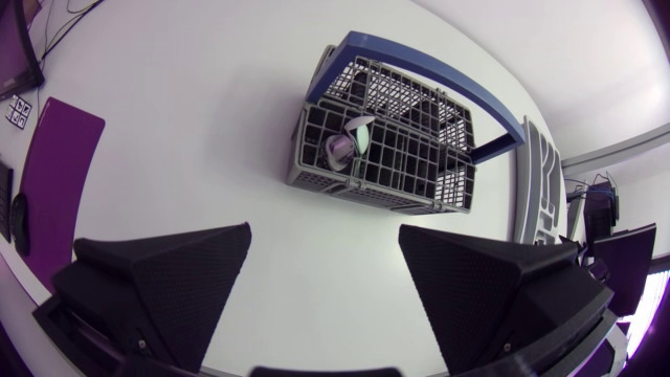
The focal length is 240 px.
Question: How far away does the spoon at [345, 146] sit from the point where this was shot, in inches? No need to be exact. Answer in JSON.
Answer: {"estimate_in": 8}

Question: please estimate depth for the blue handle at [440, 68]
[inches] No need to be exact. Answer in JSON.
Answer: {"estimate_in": 6}

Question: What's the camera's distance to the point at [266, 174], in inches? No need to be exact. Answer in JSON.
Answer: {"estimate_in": 12}

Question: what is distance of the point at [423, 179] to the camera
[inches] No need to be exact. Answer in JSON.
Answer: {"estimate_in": 9}

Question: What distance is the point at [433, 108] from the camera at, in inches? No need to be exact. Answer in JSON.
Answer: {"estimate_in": 11}

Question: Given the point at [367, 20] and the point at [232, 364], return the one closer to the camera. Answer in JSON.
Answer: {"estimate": "point at [232, 364]"}

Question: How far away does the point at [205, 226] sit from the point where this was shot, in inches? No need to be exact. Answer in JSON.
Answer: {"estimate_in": 11}

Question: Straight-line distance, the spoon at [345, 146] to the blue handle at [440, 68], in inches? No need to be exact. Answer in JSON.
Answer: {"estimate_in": 4}

